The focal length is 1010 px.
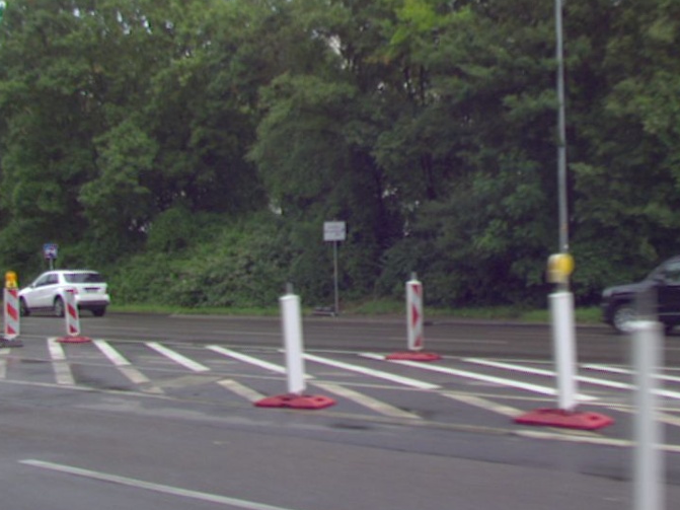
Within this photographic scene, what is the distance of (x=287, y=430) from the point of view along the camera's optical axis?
1021 cm

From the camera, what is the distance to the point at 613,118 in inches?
994

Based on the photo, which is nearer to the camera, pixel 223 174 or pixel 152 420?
pixel 152 420

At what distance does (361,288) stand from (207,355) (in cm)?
1496

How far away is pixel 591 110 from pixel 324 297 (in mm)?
12183

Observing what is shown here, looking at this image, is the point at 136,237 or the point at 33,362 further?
the point at 136,237

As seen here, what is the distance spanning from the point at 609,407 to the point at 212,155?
40.9 m

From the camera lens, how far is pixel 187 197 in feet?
158

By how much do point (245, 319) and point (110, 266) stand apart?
48.7 feet

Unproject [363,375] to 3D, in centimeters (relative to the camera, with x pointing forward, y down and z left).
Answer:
(1469, 171, -34)

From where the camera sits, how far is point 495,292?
2896 centimetres

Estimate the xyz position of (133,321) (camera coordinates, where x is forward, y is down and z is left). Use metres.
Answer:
(40.27, 2.60, 8.20)

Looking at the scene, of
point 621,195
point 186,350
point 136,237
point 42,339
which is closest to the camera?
point 186,350

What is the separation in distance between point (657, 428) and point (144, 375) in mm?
9213

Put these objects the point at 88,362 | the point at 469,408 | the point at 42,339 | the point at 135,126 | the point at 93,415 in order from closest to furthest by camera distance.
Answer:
the point at 469,408, the point at 93,415, the point at 88,362, the point at 42,339, the point at 135,126

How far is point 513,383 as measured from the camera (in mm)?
12886

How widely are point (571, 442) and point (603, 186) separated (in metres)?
17.9

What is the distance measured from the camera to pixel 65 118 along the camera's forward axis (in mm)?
47566

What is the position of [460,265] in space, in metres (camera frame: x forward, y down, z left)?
(30.83, 0.31, -3.69)

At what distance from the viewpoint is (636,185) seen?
2603cm

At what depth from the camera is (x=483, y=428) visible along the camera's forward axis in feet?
32.1

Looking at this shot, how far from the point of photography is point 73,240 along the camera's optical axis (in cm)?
5105

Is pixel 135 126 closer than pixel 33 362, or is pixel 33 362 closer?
pixel 33 362
